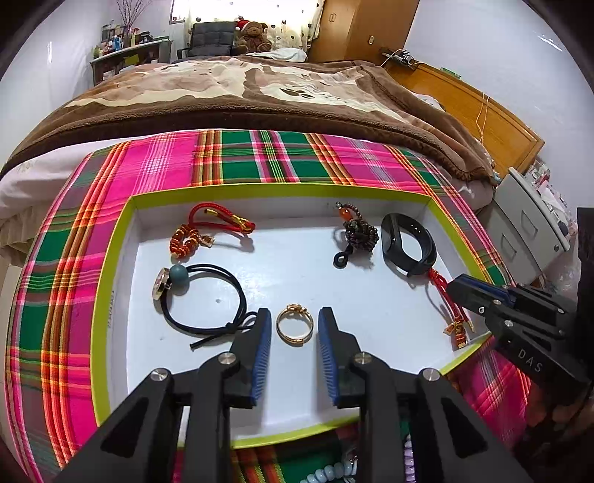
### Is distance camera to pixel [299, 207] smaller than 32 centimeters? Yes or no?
yes

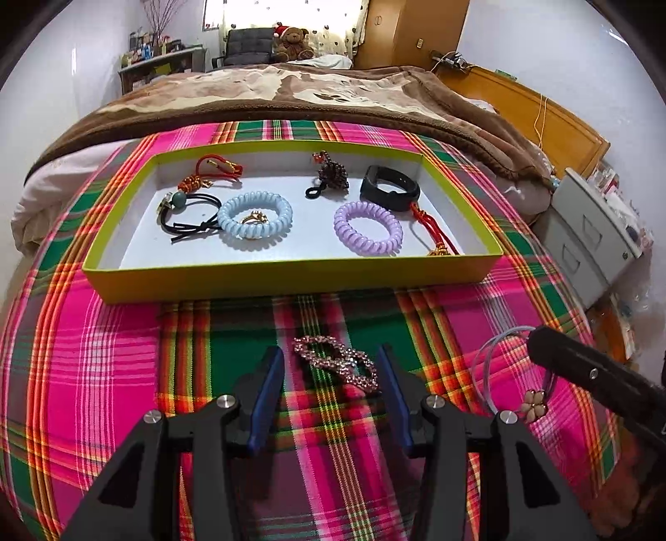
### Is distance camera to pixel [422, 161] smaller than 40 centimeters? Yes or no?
yes

